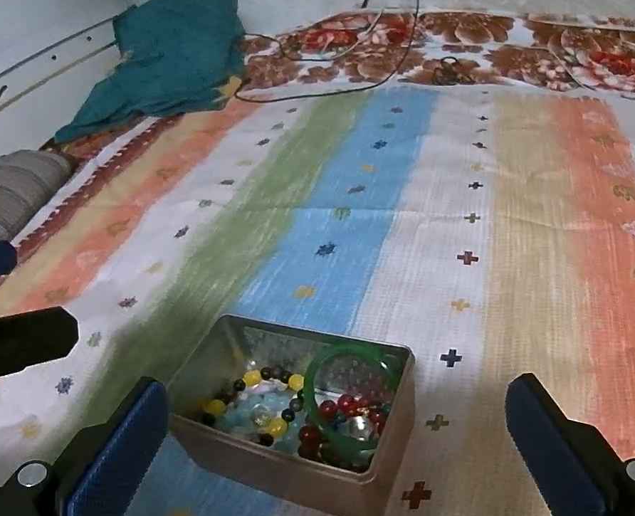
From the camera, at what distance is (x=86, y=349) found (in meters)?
0.39

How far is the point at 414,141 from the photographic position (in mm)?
588

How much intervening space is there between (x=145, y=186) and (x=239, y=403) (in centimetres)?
44.9

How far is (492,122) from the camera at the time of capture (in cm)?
60.1

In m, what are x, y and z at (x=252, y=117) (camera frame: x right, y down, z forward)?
(-0.121, -0.258, 0.771)

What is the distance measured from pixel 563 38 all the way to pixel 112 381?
99.7 cm

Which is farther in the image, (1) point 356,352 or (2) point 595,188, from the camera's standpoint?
(2) point 595,188

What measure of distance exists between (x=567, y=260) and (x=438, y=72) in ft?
1.85

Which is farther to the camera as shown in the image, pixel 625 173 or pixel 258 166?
pixel 258 166

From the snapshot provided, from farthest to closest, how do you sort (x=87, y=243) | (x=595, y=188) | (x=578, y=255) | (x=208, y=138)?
(x=208, y=138), (x=87, y=243), (x=595, y=188), (x=578, y=255)

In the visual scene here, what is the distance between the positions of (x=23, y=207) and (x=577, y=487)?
2.787ft

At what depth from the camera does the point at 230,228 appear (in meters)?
0.50

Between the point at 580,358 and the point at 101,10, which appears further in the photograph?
the point at 101,10

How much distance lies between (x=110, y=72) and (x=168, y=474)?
3.335 feet

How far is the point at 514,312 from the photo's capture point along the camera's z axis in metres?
0.33

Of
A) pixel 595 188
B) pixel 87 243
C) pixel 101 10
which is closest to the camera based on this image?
pixel 595 188

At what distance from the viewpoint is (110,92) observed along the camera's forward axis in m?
0.92

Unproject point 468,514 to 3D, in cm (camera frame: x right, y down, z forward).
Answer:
(8.6, 15.1, 21.4)

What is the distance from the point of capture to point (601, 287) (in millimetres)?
327

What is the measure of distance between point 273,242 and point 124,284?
177 millimetres

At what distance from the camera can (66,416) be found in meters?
0.32

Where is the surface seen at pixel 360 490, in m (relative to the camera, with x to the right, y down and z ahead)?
(0.020, 0.116, 0.196)

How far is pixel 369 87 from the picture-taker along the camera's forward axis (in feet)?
2.58
